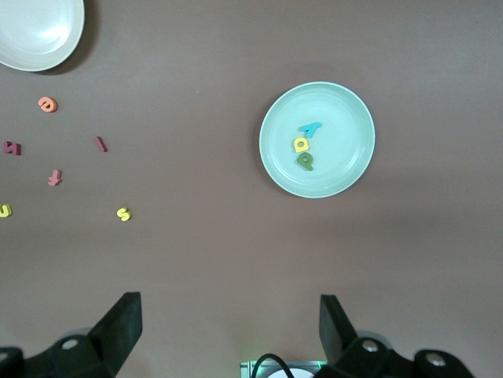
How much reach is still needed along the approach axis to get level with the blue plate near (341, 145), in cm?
The remaining forward travel before the fingers are even with the blue plate near (341, 145) is 39.1 centimeters.
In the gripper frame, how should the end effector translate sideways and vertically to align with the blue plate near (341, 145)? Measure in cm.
Aligning the claw with the blue plate near (341, 145) in the gripper's own frame takes 17.2 centimeters right and 9.5 centimeters up.
